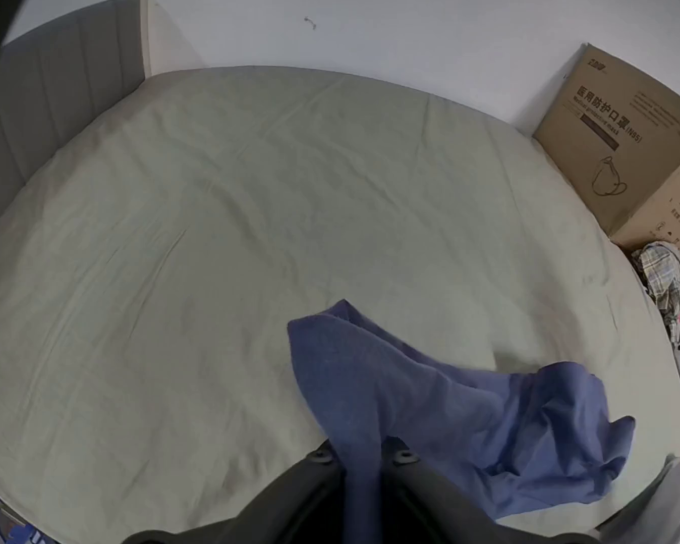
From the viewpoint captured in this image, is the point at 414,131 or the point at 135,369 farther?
the point at 414,131

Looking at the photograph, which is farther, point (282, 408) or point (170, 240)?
point (170, 240)

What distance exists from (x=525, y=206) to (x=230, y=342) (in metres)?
0.577

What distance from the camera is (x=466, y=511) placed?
0.049 metres

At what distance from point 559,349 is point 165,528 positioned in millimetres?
481

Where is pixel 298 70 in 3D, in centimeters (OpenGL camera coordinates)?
(-14.6, 66.2, -79.2)

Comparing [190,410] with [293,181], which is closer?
[190,410]

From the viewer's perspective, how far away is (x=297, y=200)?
0.373 meters

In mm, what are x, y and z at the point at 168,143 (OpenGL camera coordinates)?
(-313, 244, -437)

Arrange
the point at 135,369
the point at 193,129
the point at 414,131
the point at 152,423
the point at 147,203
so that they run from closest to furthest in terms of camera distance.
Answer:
the point at 152,423
the point at 135,369
the point at 147,203
the point at 193,129
the point at 414,131

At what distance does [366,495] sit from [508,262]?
40.0 centimetres

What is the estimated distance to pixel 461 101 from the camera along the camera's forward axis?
887mm

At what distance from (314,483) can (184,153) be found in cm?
50.6

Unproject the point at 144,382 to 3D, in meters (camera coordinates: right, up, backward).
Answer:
(-0.180, -0.091, -0.208)

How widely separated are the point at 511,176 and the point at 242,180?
0.565 m

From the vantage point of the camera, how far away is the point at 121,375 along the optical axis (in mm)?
206

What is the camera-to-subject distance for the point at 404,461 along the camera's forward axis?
77mm

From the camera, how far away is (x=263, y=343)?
0.819ft

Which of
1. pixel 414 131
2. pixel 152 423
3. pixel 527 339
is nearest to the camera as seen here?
pixel 152 423

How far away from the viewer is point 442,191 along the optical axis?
1.471 ft

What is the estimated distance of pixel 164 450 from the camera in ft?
0.579

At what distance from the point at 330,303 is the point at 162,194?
0.952ft

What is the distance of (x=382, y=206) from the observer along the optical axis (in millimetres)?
392
